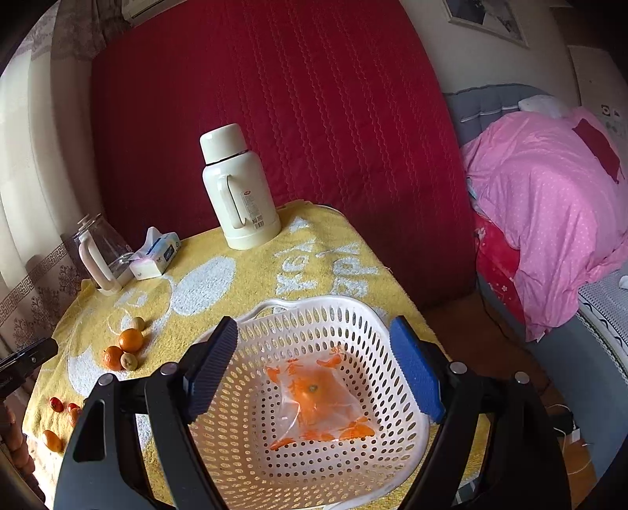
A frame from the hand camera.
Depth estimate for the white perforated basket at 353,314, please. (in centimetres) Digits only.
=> 19.2
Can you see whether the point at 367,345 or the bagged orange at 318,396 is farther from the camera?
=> point at 367,345
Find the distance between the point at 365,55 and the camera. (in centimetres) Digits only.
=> 76.3
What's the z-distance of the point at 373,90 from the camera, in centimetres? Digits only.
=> 81.7
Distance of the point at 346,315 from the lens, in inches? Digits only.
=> 7.8
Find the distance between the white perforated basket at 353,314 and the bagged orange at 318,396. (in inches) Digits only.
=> 2.9
